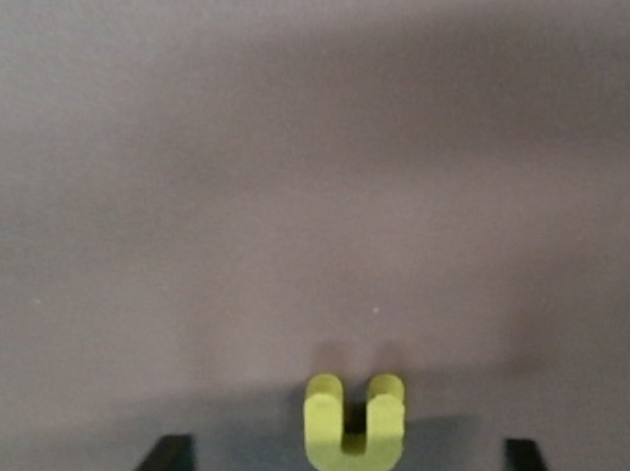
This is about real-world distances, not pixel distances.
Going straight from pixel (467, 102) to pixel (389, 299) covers 4.6 cm.
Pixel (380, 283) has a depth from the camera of 15.0 cm.
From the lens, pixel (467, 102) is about 13.5 cm away.
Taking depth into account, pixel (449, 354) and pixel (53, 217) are 9.2 cm apart.
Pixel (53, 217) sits 15.2 cm from the camera.
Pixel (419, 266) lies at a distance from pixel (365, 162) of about 2.6 cm.
